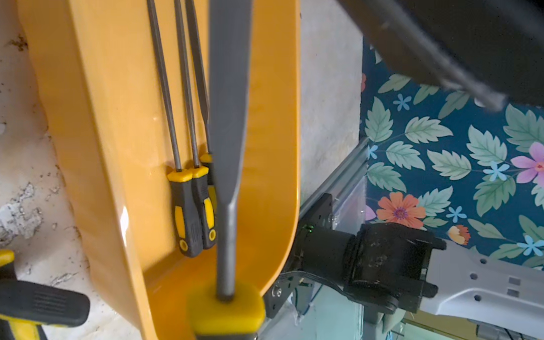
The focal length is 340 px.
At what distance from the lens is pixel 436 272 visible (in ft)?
1.11

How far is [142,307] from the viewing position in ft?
0.46

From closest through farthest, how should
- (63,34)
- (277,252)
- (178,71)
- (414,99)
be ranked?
(63,34) → (178,71) → (277,252) → (414,99)

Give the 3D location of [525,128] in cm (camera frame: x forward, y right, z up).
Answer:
(57.4, 37.8, 5.5)

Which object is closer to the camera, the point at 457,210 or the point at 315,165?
the point at 315,165

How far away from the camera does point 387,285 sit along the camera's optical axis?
34.7 centimetres

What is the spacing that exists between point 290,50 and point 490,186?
1.747 feet

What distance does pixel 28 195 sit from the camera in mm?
152

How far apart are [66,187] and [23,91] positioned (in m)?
0.05

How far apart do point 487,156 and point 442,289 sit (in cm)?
36.4

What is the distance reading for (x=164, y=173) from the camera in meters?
0.23

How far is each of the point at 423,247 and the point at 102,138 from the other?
333 mm

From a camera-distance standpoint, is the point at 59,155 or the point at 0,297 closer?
the point at 0,297

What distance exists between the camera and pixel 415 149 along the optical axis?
2.153ft

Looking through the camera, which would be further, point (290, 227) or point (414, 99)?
point (414, 99)

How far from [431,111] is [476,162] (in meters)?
0.11

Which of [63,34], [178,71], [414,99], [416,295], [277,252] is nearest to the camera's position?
[63,34]

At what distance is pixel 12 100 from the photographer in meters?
0.14

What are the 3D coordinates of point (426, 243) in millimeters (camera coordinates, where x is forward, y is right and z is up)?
(361, 153, -71)

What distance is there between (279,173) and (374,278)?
16.9cm

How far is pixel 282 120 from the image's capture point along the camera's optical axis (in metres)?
0.25

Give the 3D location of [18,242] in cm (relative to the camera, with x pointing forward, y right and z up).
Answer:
(14.9, -12.6, -3.3)

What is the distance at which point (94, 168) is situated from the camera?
0.415 ft
